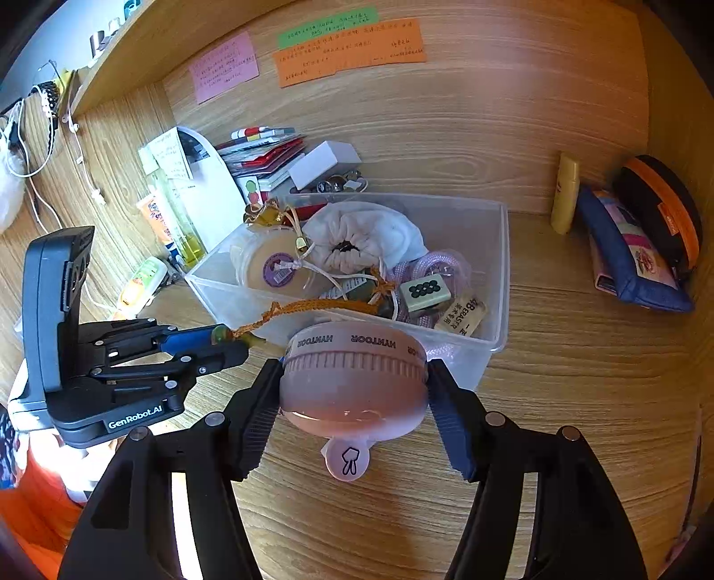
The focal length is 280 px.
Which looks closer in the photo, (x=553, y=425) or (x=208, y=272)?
(x=553, y=425)

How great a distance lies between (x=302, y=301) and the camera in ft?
0.541

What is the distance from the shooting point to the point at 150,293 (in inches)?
14.06

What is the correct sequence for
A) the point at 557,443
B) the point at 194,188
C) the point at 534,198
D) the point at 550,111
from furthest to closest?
the point at 194,188 > the point at 534,198 > the point at 550,111 > the point at 557,443

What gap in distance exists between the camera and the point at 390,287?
0.177 metres

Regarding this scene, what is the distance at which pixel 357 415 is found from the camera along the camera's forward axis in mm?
86

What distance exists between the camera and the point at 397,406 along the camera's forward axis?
0.292 feet

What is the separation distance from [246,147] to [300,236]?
0.215 meters

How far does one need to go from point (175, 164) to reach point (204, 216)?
11.3 centimetres

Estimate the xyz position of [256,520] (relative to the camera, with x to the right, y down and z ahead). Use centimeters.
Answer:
(-6.5, 15.2, 13.2)

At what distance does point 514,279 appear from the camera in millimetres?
242

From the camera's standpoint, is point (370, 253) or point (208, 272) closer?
point (370, 253)

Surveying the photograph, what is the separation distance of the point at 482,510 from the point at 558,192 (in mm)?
352

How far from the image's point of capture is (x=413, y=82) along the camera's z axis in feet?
0.851

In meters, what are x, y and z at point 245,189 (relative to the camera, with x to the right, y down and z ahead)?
(-0.144, -0.143, 0.331)

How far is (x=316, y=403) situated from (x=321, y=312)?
0.262 ft

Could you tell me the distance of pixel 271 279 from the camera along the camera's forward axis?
0.212m

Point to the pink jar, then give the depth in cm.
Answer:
(352, 379), 8.8 cm
